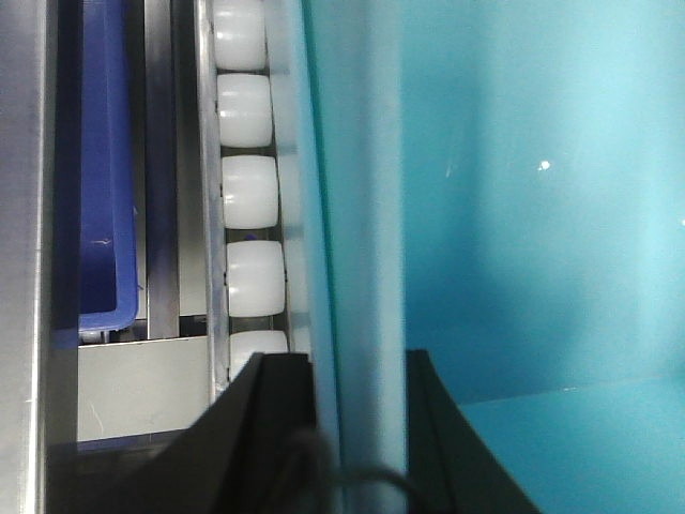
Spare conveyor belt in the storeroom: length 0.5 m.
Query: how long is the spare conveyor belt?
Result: 0.5 m
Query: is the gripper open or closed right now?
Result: It's open, with the rim of a bin between the fingers.
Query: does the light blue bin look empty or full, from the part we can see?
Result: looks empty
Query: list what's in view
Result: A light blue bin, a dark blue bin, a row of white rollers, metal rails and black gripper fingers.
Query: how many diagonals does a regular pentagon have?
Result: A regular pentagon has five diagonals.
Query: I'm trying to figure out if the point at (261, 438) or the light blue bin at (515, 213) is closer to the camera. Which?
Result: The point at (261, 438)
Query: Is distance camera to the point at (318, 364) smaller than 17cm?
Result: Yep
